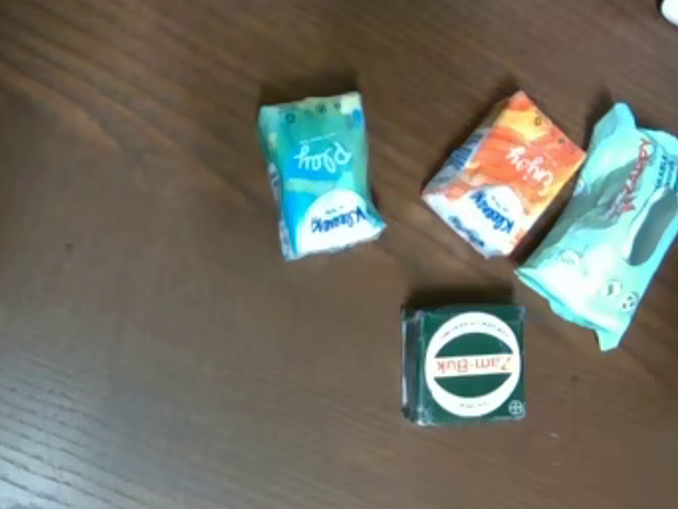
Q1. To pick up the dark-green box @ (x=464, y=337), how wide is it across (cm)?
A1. 7 cm.

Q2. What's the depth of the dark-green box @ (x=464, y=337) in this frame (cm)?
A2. 34 cm.

